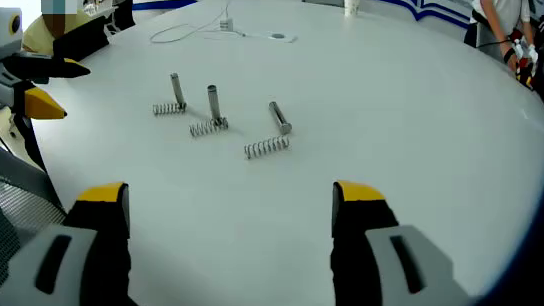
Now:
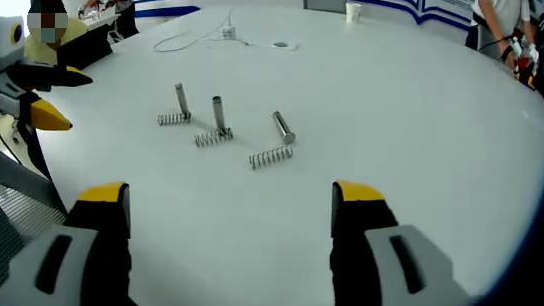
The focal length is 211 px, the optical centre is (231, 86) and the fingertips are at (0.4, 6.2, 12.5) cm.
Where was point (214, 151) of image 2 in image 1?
[210, 142]
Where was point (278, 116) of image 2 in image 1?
[275, 106]
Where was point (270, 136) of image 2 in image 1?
[266, 126]
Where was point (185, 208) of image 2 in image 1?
[180, 200]
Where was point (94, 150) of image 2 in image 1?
[90, 141]
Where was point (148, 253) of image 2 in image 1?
[148, 252]
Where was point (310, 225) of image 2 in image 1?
[309, 222]
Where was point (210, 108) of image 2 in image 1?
[205, 98]
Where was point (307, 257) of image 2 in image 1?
[306, 256]
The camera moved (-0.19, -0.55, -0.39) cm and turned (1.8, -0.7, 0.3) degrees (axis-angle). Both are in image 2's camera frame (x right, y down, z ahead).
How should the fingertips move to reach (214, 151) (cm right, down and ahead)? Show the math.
Match in image 1: (210, 142)
Lens distortion: small
Without the rotation = (210, 142) rotated by (-1.8, 0.7, -0.3) degrees = (213, 149)
Parallax in y = 149 - 151 = -2 px, too small to triangulate
Estimated depth ≈ 26.3 cm
Right of the camera ≈ -2.3 cm
Down from the camera ≈ 8.4 cm
Offset = (right, down, depth) - fingertips = (-2.3, 8.4, 26.3) - (0.4, 6.2, 12.5) = (-2.7, 2.2, 13.8) cm
Between the fingers? no
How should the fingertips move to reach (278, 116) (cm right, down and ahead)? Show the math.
Match in image 1: (275, 106)
Lens distortion: small
Without the rotation = (275, 106) rotated by (-1.8, 0.7, -0.3) degrees = (278, 113)
Parallax in y = 113 - 116 = -3 px, too small to triangulate
Estimated depth ≈ 29.5 cm
Right of the camera ≈ 6.7 cm
Down from the camera ≈ 4.3 cm
Offset = (right, down, depth) - fingertips = (6.7, 4.3, 29.5) - (0.4, 6.2, 12.5) = (6.3, -1.9, 17.0) cm
Between the fingers? no
